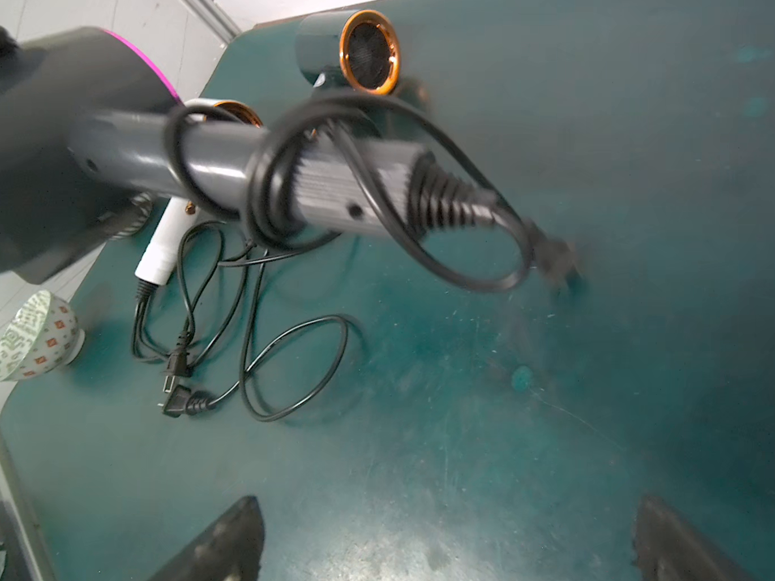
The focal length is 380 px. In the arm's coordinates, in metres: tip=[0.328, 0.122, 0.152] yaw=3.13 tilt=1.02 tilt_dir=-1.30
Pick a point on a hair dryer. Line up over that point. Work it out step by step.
Hair dryer: at (21, 165)
Going straight down, the gripper lands at: (552, 523)
Error right in the image: about -0.164 m
Error up in the image: about 0.121 m
Image right, in the arm's axes = (cos(yaw), sin(yaw)) = (cos(3.13), sin(3.13)) = (-1.000, 0.012)
Image up, in the arm's axes = (-sin(yaw), cos(yaw)) = (-0.012, -1.000)
Move = error right * image right + error up * image up = -0.164 * (-1.000, 0.012) + 0.121 * (-0.012, -1.000) = (0.163, -0.123) m
Target = tip + move = (0.328, 0.122) + (0.163, -0.123) = (0.491, -0.001) m
Length of the move = sqrt(0.163^2 + (-0.123)^2) = 0.204 m
Already lined up (within 0.02 m)? 0.204 >= 0.02, so no
